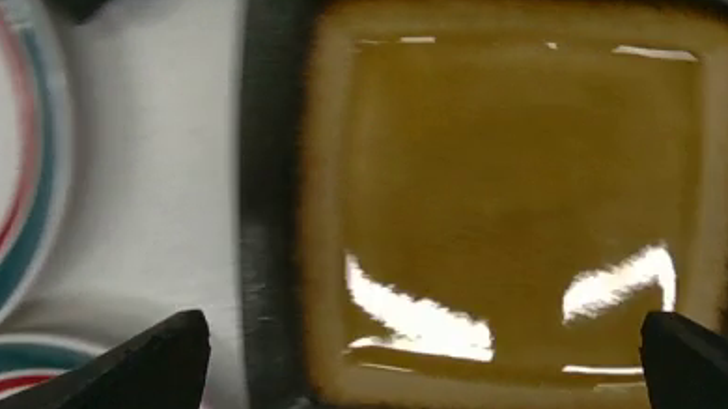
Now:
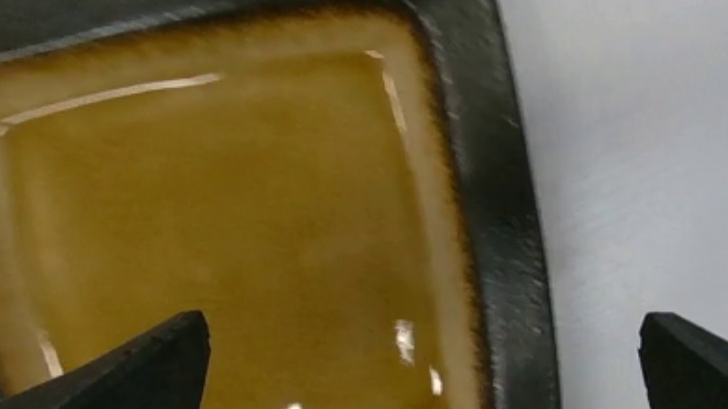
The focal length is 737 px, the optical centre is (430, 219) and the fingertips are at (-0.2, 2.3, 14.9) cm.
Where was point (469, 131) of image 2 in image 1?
out of view
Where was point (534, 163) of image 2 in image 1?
out of view
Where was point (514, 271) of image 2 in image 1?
out of view
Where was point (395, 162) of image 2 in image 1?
[689, 151]
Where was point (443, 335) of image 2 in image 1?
[685, 308]
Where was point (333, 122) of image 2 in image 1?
[644, 104]
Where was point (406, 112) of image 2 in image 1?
[714, 111]
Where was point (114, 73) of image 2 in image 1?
[473, 20]
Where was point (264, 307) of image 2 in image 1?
[532, 249]
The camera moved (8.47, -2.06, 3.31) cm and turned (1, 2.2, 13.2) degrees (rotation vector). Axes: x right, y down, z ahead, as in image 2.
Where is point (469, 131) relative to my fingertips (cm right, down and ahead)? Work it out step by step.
Same point in image 1: out of view, so can't triangulate
Depth ≈ 21.5 cm
Right of the camera = (x - centre x) * depth / focal length = (469 - 430) * 21.5 / 737 = 1.1 cm
Down from the camera = (y - centre y) * depth / focal length = (131 - 219) * 21.5 / 737 = -2.6 cm
Offset = (right, down, depth) - fingertips = (1.1, -2.6, 21.5) - (-0.2, 2.3, 14.9) = (1.3, -4.9, 6.6) cm
Between the fingers? no
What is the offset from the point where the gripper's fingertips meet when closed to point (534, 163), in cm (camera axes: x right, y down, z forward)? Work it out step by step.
Same point in image 1: out of view, so can't triangulate
Depth ≈ 23.9 cm
Right of the camera = (x - centre x) * depth / focal length = (534 - 430) * 23.9 / 737 = 3.4 cm
Down from the camera = (y - centre y) * depth / focal length = (163 - 219) * 23.9 / 737 = -1.8 cm
Offset = (right, down, depth) - fingertips = (3.4, -1.8, 23.9) - (-0.2, 2.3, 14.9) = (3.6, -4.1, 9.0) cm
Between the fingers? no
